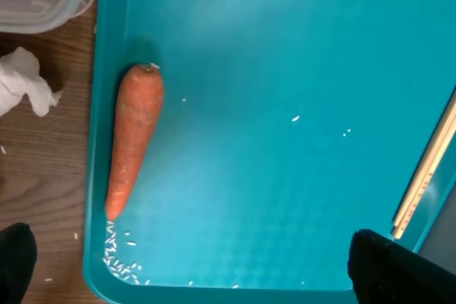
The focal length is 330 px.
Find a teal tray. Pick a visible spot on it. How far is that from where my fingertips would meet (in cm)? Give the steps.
Where the fingertips would meet: pixel (189, 241), depth ≈ 9.5 cm
Teal tray: pixel (308, 38), depth ≈ 23.1 cm
Ahead = object depth − fingertip depth = 23.1 − 9.5 = 13.6 cm
Right of the fingertips ≈ 8.2 cm
Down from the fingertips ≈ -9.4 cm
Total distance = √(ahead² + right² + down²) = √(13.6² + 8.2² + (-9.4)²) = 18.5 cm
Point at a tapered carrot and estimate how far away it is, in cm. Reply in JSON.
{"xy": [141, 93], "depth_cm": 20.7}
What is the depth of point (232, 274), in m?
0.313
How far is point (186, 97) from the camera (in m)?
0.239
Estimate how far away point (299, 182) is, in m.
0.278
